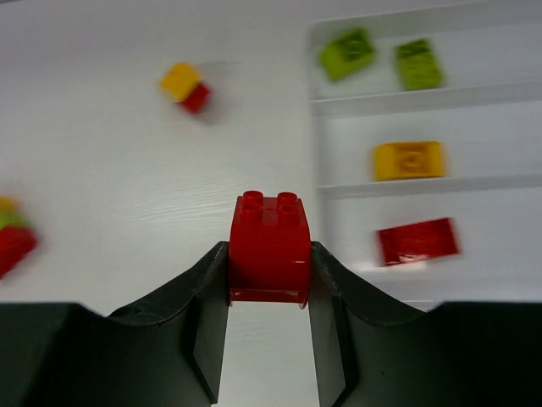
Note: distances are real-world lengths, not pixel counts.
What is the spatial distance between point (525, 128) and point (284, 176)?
0.223m

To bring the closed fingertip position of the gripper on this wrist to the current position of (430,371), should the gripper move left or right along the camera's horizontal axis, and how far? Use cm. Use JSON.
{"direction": "right", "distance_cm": 1.8}

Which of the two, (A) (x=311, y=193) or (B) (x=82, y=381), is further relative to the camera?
(A) (x=311, y=193)

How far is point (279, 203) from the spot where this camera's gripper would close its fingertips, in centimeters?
2.3

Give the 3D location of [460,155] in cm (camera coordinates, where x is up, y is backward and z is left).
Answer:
(4.3, -30.3, -17.6)

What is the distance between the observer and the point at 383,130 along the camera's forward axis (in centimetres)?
31.8

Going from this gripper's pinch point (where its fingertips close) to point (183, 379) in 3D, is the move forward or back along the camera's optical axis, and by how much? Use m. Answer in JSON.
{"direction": "back", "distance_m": 0.079}

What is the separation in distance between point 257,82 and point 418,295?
25.7 cm

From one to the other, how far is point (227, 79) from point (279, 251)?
0.273 m

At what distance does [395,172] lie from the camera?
0.941 feet

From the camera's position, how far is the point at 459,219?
0.293m

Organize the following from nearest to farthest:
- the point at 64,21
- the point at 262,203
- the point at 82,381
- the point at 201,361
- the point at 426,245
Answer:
the point at 82,381 < the point at 201,361 < the point at 262,203 < the point at 426,245 < the point at 64,21

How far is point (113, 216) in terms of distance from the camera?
0.345 meters

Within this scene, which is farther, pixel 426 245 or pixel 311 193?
pixel 311 193

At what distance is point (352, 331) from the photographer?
0.061 metres

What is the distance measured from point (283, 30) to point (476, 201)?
0.256 metres

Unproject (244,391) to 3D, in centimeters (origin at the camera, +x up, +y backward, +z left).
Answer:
(-16.9, -29.6, 2.1)

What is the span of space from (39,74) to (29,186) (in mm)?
137

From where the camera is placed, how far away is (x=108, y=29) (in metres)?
0.388

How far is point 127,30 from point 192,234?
253 millimetres

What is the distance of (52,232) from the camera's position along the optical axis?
351 mm

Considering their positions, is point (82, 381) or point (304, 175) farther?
point (304, 175)

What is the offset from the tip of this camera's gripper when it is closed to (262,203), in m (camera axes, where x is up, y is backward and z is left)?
(0.020, -0.010, 0.003)

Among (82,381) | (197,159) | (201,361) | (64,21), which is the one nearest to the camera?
(82,381)

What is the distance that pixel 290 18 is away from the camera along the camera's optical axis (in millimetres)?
357

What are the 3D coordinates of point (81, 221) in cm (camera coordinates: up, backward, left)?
(-2.1, -34.9, 19.6)

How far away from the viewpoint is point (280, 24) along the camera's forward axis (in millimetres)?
358
